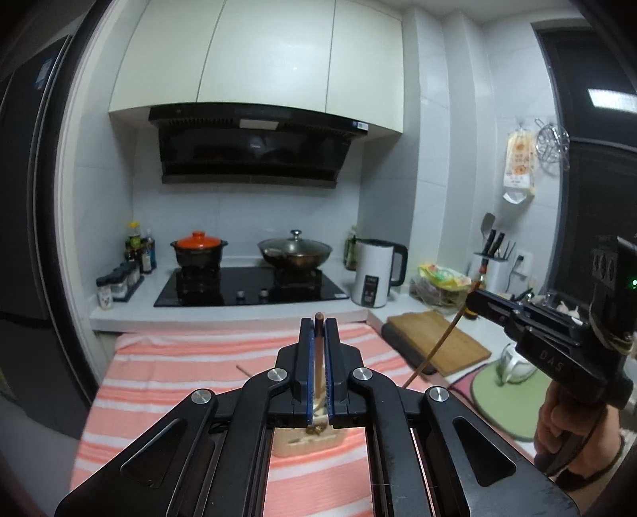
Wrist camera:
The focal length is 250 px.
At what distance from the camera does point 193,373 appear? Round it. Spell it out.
fifty-four centimetres
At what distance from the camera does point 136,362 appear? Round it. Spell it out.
fifty-one centimetres
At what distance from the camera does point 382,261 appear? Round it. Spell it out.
eighty-six centimetres
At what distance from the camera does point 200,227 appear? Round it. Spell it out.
one hundred sixteen centimetres
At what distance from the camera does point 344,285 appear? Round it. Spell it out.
one hundred eleven centimetres
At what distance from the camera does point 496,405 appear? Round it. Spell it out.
thirty-seven centimetres
